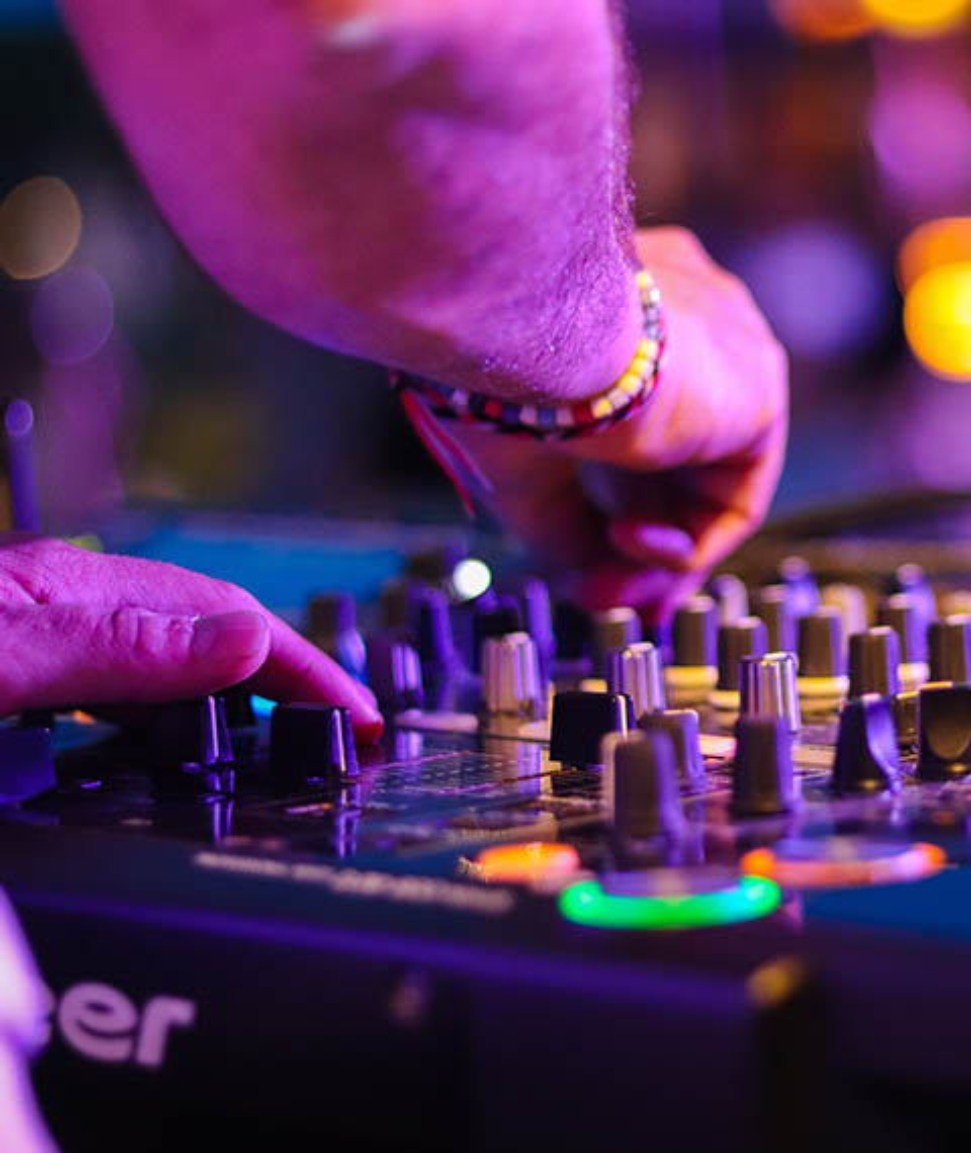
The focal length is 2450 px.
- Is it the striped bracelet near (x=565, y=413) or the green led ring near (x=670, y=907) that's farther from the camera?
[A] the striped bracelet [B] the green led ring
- A
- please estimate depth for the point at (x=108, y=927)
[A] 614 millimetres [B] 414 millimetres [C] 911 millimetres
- B
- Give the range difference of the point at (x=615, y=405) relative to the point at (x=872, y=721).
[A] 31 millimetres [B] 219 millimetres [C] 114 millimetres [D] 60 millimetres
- C
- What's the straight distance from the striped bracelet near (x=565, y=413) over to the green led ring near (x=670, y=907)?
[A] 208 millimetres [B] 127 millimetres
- A
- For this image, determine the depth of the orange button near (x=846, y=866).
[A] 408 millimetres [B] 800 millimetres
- A
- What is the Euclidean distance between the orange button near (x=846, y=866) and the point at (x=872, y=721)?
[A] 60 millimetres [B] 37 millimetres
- A
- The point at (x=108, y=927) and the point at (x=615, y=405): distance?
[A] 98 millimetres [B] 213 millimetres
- B
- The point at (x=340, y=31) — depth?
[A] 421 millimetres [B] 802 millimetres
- A
